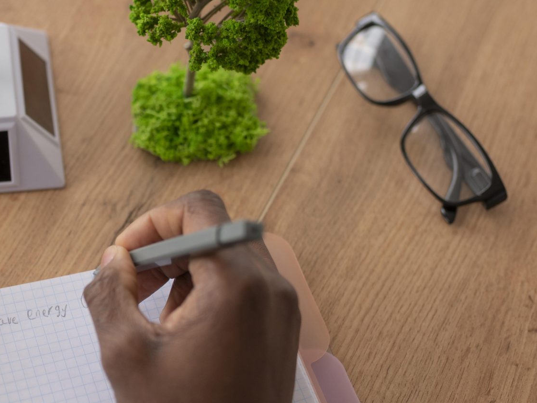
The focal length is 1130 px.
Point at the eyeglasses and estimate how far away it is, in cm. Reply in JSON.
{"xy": [429, 124], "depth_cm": 67.3}
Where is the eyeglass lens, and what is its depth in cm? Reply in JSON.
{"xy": [447, 157], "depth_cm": 66.0}
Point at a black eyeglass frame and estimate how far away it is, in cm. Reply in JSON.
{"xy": [423, 112], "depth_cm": 67.0}
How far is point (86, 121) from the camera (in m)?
0.665
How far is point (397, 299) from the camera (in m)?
0.609
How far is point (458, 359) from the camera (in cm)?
59.3
